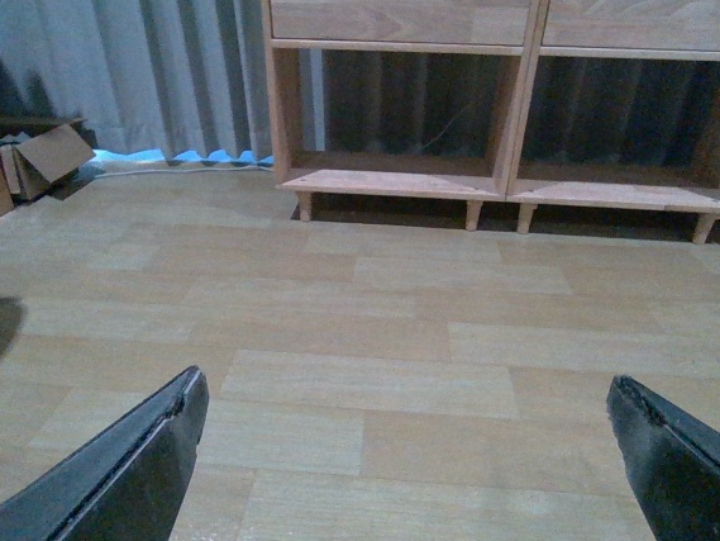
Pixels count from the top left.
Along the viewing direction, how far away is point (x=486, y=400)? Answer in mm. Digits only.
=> 834
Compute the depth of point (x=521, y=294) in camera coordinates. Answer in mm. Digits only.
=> 1123
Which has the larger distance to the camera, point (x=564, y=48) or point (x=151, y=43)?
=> point (x=151, y=43)
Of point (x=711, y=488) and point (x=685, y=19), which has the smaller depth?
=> point (x=711, y=488)
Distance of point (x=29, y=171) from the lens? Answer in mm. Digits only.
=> 1483
